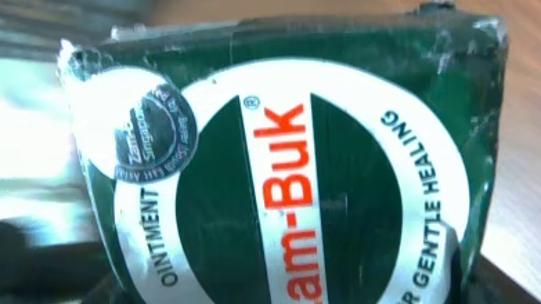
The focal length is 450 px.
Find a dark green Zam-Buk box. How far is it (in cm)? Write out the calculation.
Position in the image: (288, 136)
Edges: (95, 211), (492, 178)
Size in pixels = sqrt((492 - 95)^2 + (211 - 178)^2) = 398 px
Real size ≈ 6.3 cm
Depth = focal length * real size / size in pixels = 450 * 6.3 / 398 = 7.1 cm
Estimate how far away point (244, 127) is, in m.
0.067
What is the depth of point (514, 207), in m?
0.249
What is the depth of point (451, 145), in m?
0.068
